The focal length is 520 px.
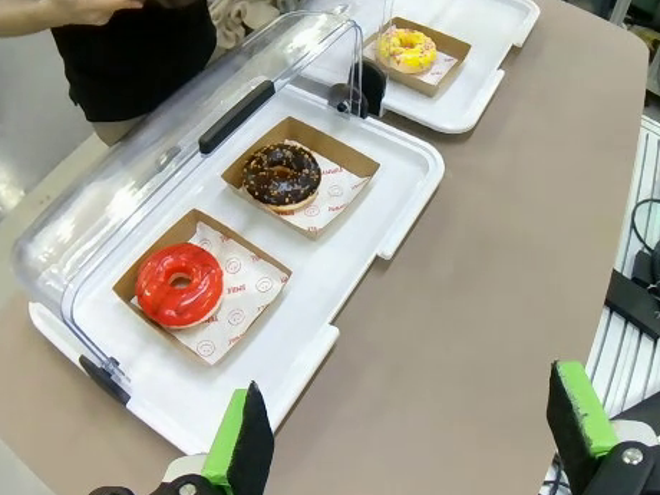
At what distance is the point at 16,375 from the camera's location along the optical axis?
0.481 meters

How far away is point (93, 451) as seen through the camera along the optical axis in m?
0.447

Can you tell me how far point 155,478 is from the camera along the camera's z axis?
43.9 cm

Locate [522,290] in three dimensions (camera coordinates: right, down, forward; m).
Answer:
(0.218, 0.050, 0.561)

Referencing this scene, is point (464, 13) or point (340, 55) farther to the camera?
point (464, 13)

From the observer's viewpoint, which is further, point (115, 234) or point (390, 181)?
point (390, 181)

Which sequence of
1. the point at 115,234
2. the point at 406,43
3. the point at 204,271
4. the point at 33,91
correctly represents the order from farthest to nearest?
the point at 33,91 > the point at 406,43 > the point at 204,271 > the point at 115,234

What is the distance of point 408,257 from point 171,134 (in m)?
0.296

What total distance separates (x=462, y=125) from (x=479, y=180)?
8.0 cm

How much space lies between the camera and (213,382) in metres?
0.485

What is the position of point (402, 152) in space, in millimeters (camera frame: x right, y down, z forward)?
(91, -119, 644)

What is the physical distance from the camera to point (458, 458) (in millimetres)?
458

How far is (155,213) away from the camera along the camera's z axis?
591 millimetres

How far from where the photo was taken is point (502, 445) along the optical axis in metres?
0.464

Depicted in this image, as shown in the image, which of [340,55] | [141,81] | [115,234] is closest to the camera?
[115,234]

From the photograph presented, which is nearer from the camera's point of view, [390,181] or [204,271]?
[204,271]

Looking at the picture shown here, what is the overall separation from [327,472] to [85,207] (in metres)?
0.312

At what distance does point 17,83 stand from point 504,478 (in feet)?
7.971

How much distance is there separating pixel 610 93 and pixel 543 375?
543mm

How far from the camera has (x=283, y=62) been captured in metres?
0.468

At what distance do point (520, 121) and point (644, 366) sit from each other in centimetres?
41.5

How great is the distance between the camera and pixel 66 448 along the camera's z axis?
17.55 inches

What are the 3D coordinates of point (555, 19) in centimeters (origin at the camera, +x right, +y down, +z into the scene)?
(44.3, -45.2, 89.3)
